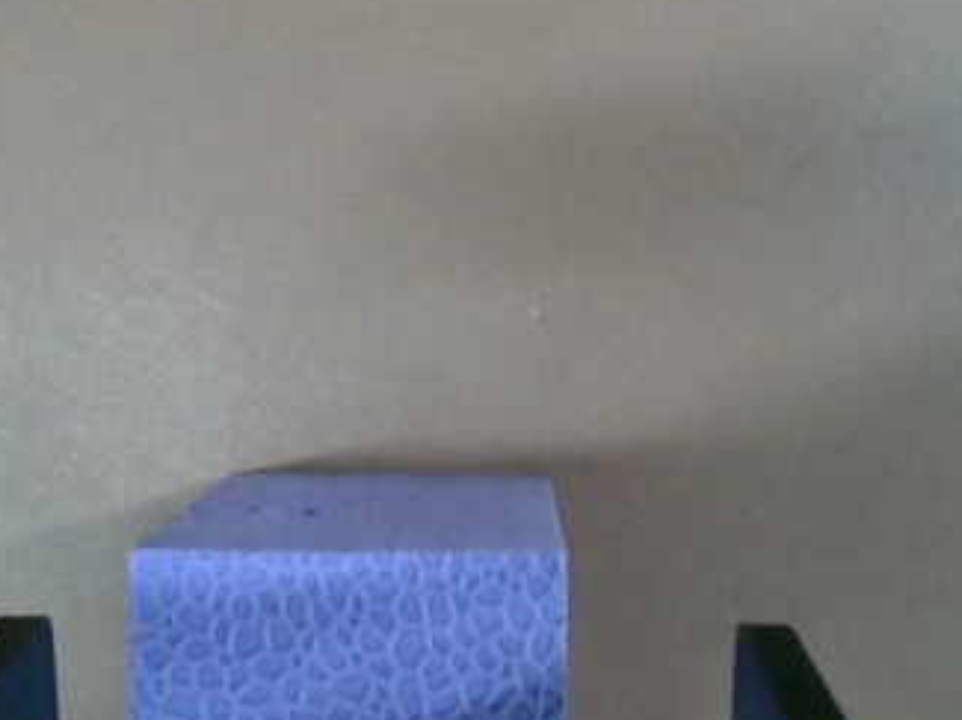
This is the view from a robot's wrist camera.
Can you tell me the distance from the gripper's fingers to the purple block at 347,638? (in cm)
1.6 cm
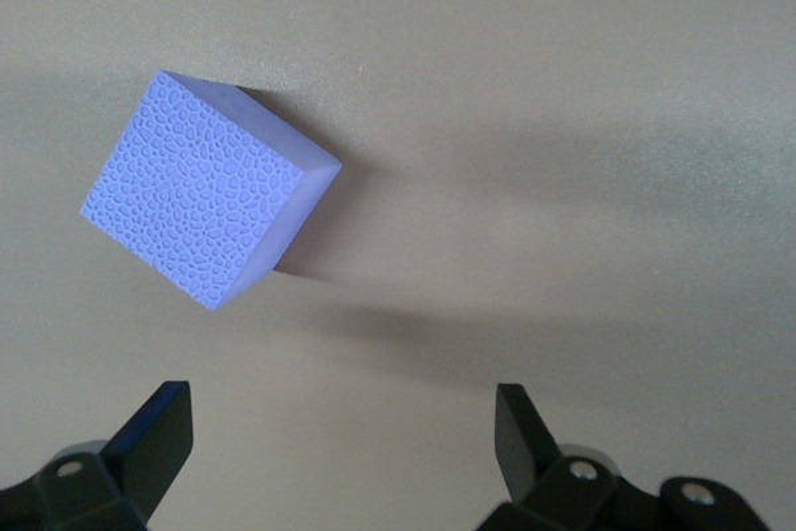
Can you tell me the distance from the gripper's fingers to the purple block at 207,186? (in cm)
8.6 cm
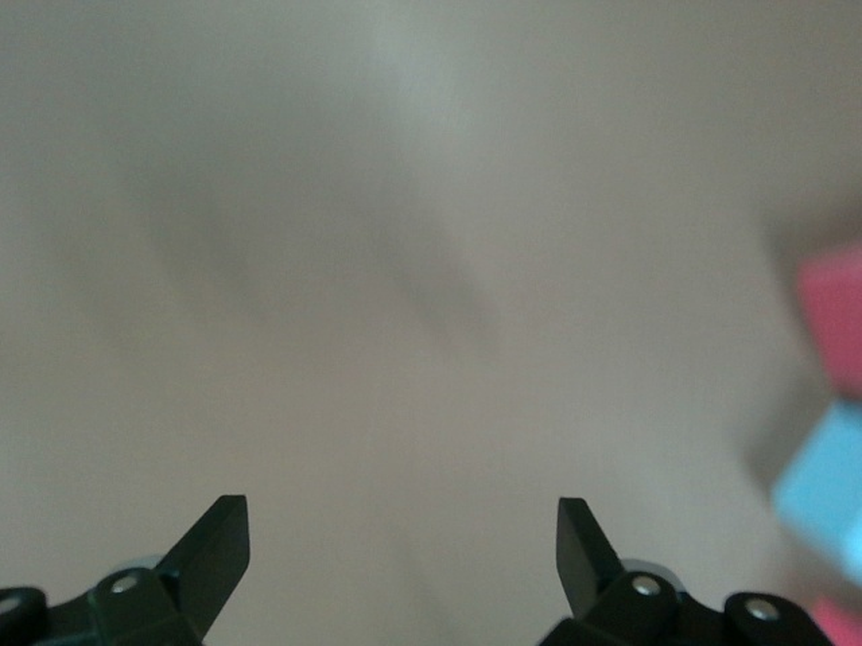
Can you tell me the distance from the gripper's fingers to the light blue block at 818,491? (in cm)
20.9 cm
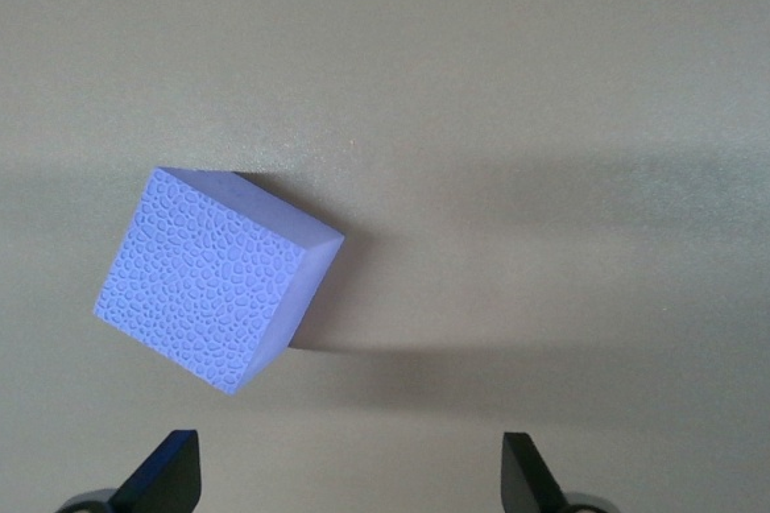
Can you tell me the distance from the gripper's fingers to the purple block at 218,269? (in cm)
7.6 cm
